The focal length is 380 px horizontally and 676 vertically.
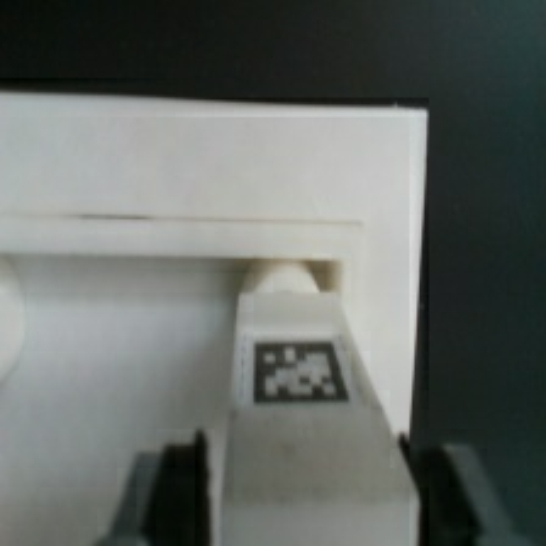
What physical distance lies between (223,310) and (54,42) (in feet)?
0.269

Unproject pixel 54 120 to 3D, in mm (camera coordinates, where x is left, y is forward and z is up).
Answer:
(67, 117, 25)

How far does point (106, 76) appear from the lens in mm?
142

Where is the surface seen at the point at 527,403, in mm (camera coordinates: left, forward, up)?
(-114, 175, -34)

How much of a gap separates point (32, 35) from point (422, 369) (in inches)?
6.71

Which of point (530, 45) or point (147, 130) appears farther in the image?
point (530, 45)

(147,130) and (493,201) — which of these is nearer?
(147,130)

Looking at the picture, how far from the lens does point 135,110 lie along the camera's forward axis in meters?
0.118

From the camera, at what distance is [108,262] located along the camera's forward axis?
5.87 inches

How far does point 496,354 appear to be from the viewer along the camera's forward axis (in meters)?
0.171

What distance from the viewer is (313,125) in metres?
0.122

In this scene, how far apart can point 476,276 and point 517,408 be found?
43 millimetres

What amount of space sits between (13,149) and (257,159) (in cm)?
7.4

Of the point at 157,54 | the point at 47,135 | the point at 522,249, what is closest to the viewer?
the point at 47,135

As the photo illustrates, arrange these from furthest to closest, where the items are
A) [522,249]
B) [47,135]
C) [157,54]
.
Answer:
[522,249] → [157,54] → [47,135]

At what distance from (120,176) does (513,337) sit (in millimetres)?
164

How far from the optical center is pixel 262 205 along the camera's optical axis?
125 mm

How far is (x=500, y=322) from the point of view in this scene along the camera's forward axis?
0.169m

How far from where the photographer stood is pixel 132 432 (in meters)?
0.159

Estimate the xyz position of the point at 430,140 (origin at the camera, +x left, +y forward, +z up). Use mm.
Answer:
(-62, 156, 29)

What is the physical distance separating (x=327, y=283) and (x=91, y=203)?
0.257 feet

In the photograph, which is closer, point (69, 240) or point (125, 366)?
point (69, 240)

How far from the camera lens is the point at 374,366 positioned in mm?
135
